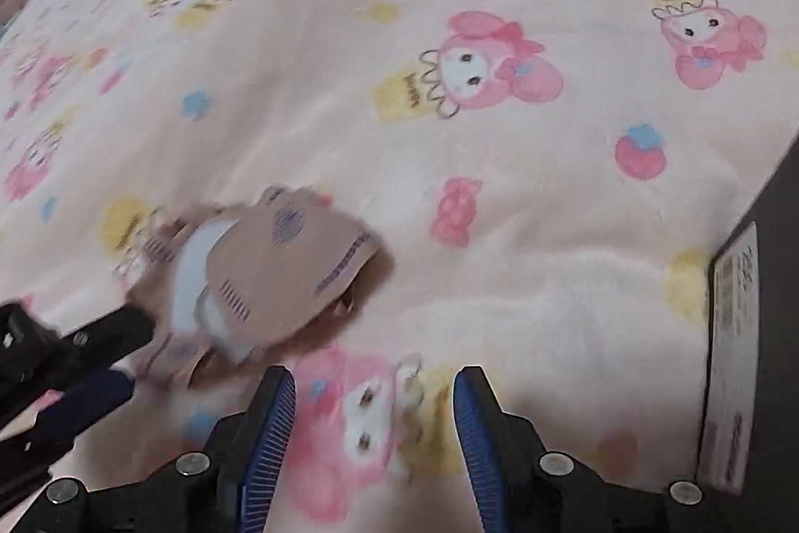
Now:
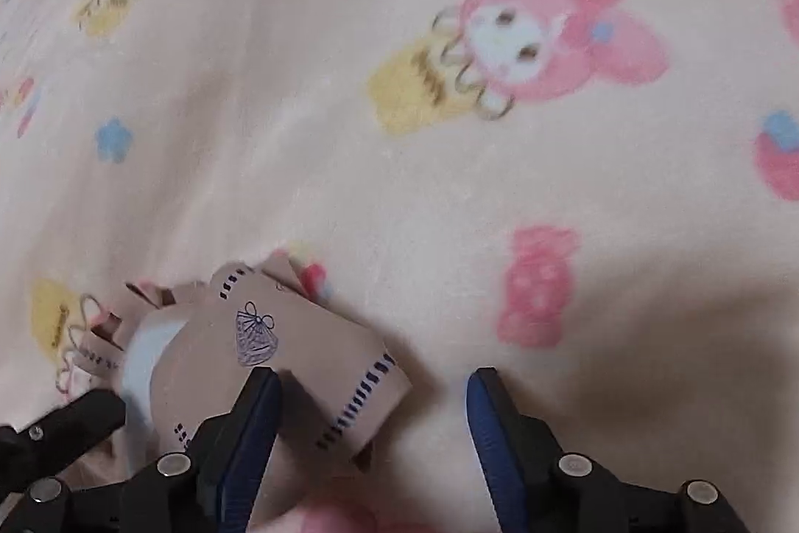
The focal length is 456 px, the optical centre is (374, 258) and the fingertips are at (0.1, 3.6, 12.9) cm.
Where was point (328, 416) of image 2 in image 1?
[323, 274]
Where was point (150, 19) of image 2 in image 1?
[231, 25]
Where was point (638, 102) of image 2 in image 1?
[534, 113]
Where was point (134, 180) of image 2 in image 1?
[207, 133]
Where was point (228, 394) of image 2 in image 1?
[262, 262]
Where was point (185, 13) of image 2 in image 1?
[257, 25]
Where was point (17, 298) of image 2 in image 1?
[94, 208]
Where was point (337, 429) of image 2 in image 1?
[327, 282]
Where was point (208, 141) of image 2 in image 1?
[263, 114]
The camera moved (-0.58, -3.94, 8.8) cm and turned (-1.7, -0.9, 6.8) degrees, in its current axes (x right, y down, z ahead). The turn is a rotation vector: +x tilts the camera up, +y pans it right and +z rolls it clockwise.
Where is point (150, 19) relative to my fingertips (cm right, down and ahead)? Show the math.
Same point in image 1: (231, 25)
Lens distortion: too large to triangulate
Depth by eye ~ 16.5 cm
Right of the camera ~ -10.0 cm
Down from the camera ~ -10.7 cm
From the fingertips = (right, down, depth) - fingertips = (-10.0, -10.7, 16.5) - (0.1, 3.6, 12.9) = (-10.1, -14.3, 3.6) cm
If I closed now, would that point be between the fingertips? no
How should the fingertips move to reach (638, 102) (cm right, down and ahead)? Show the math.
Same point in image 1: (534, 113)
Lens distortion: too large to triangulate
Depth by eye ~ 11.5 cm
Right of the camera ~ 8.0 cm
Down from the camera ~ -4.7 cm
From the fingertips = (right, down, depth) - fingertips = (8.0, -4.7, 11.5) - (0.1, 3.6, 12.9) = (7.9, -8.3, -1.4) cm
If I closed now, would that point be between the fingertips? no
